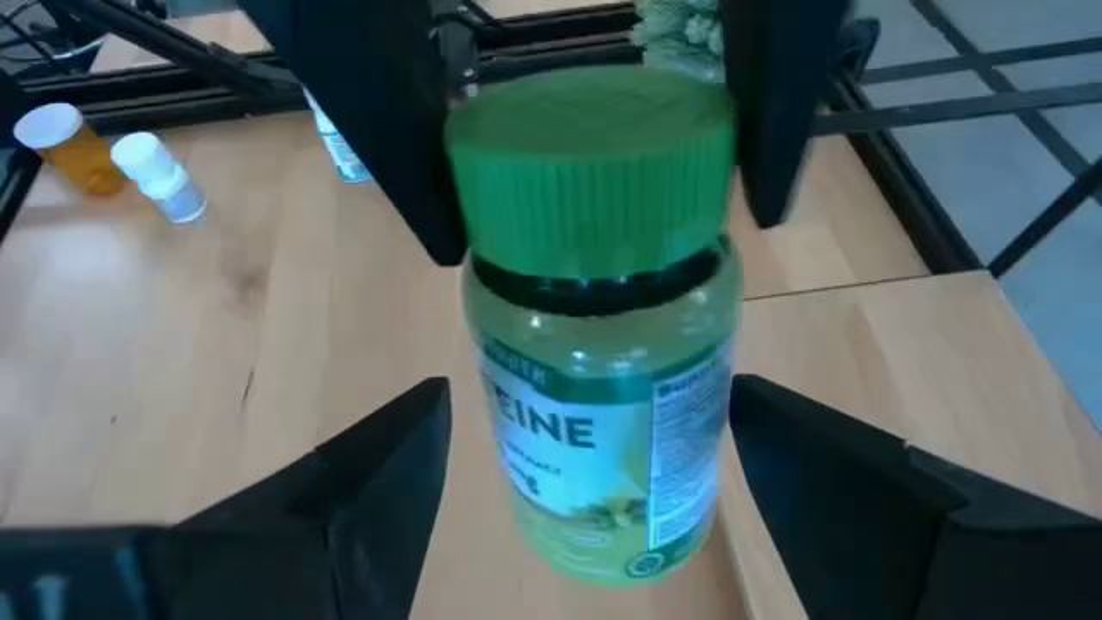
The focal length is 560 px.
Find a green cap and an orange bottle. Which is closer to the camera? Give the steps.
Green cap: pixel (594, 181), depth ≈ 6.7 cm
Orange bottle: pixel (62, 147), depth ≈ 43.3 cm
Depths: 6.7 < 43.3
Closer to the camera: green cap
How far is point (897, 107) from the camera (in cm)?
22.6
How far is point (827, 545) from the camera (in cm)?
7.8
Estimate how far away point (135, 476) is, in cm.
34.6
